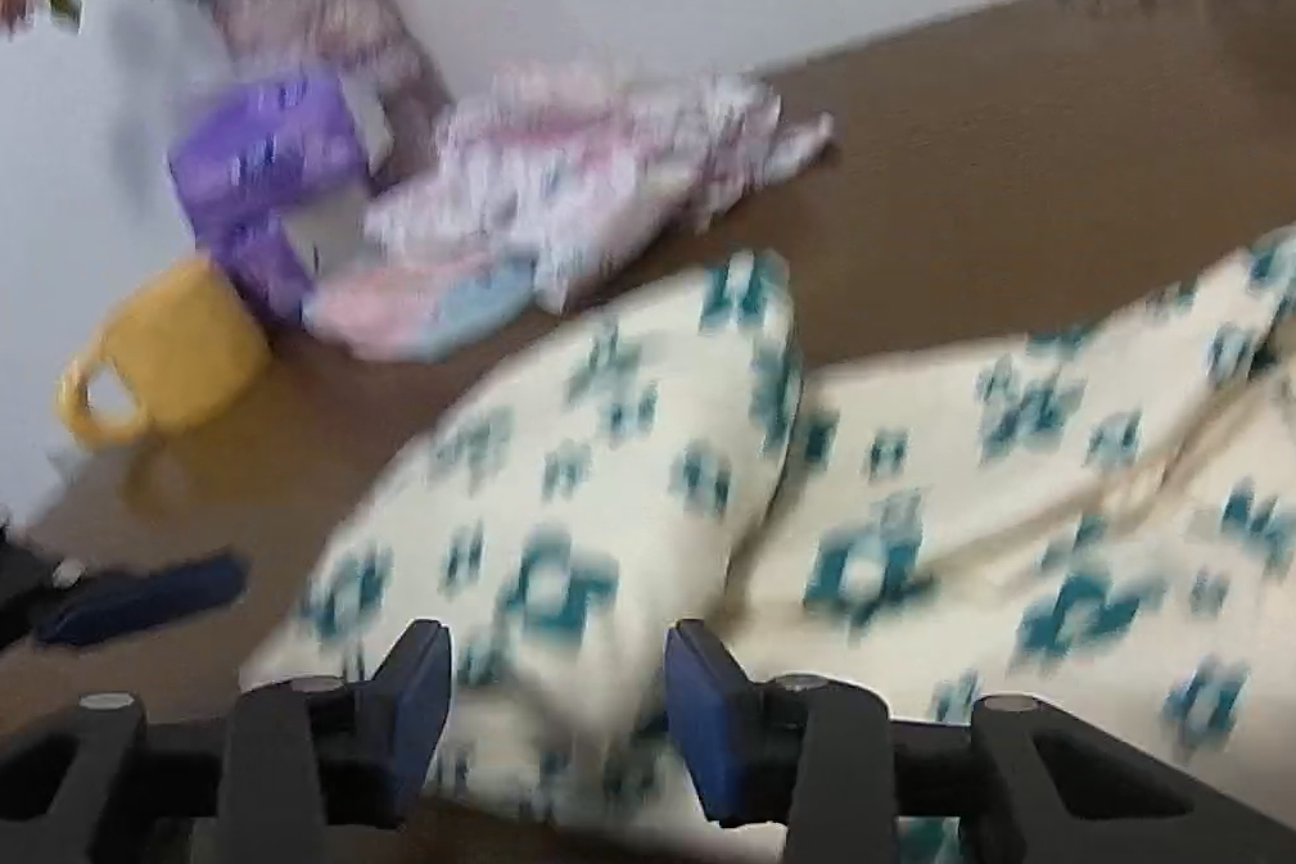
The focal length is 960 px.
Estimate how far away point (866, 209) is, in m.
0.40
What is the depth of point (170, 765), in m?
0.08
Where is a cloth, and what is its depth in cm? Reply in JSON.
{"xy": [563, 168], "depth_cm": 45.5}
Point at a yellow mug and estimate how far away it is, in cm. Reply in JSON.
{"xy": [185, 348], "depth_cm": 56.2}
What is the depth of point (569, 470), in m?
0.22
